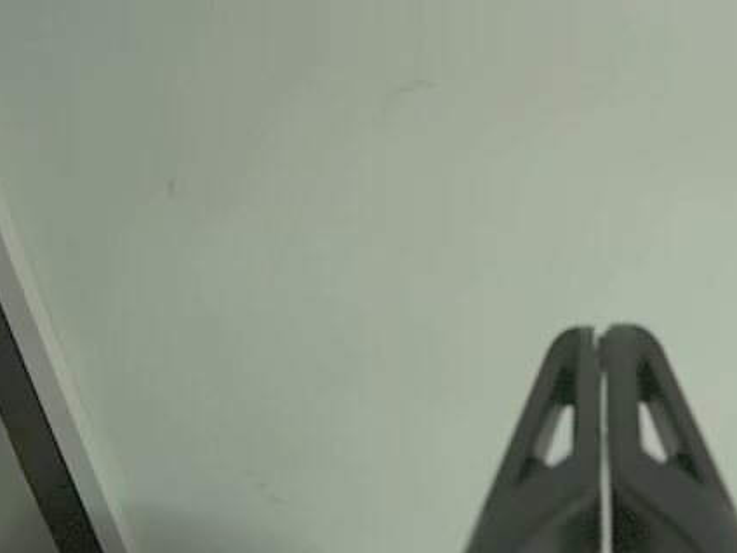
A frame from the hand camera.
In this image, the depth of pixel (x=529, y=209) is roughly 60.0 centimeters.
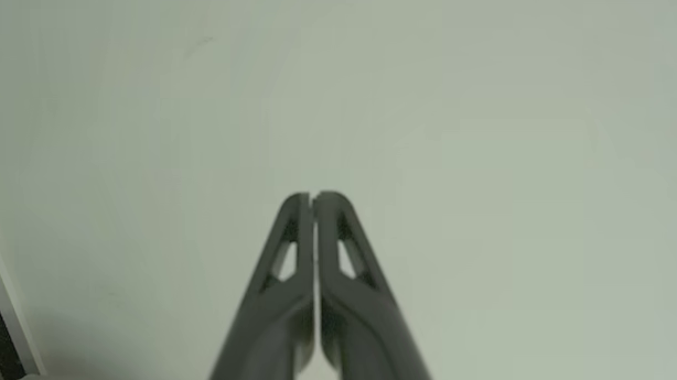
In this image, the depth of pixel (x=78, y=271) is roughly 72.1 centimeters.
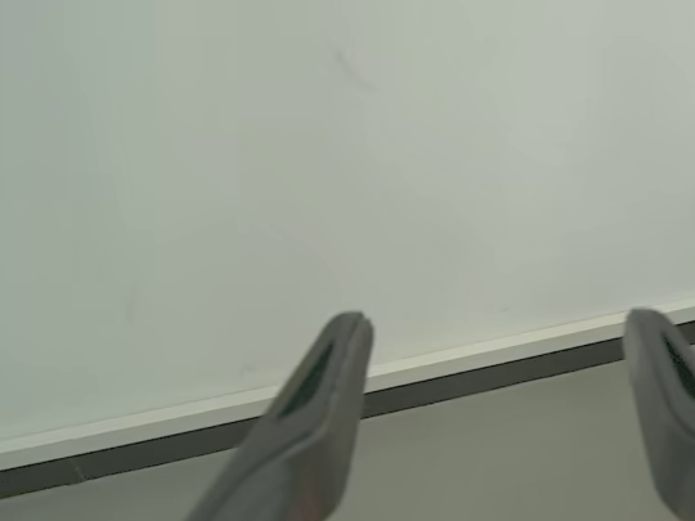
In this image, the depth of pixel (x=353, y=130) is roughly 51.3 centimeters.
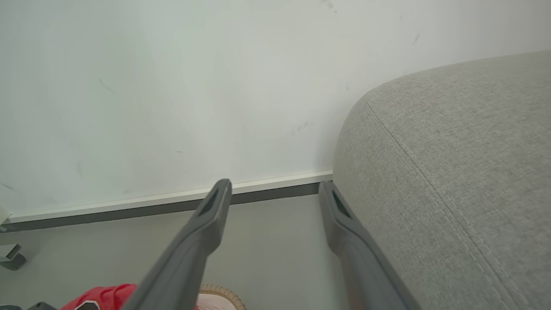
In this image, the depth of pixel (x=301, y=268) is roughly 45.0 centimeters.
